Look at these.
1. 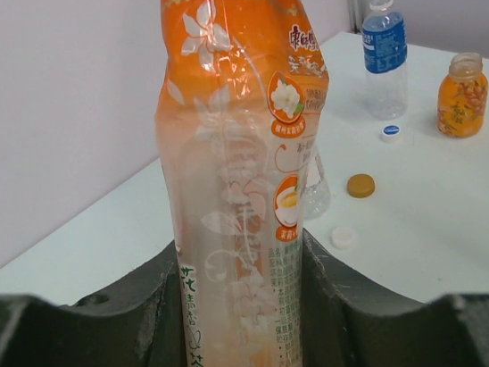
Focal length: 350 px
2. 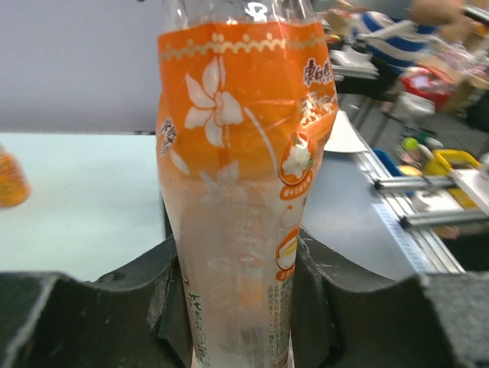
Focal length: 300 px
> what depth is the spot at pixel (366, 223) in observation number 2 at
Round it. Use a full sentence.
Measured from the camera, the spot at pixel (366, 223) in observation number 2 is 69 centimetres away.
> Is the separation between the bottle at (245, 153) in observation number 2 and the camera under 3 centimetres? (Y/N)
N
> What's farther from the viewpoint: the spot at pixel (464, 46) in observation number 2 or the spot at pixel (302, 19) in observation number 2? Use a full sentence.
Between the spot at pixel (464, 46) in observation number 2 and the spot at pixel (302, 19) in observation number 2, the object deeper in the scene is the spot at pixel (464, 46) in observation number 2.
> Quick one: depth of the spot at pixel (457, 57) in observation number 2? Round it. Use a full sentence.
The depth of the spot at pixel (457, 57) in observation number 2 is 316 centimetres.
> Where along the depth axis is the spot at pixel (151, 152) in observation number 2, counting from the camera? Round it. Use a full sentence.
In camera coordinates, the spot at pixel (151, 152) in observation number 2 has a depth of 71 centimetres.
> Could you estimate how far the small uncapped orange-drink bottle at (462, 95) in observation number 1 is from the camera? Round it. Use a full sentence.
Looking through the camera, the small uncapped orange-drink bottle at (462, 95) in observation number 1 is about 48 centimetres away.
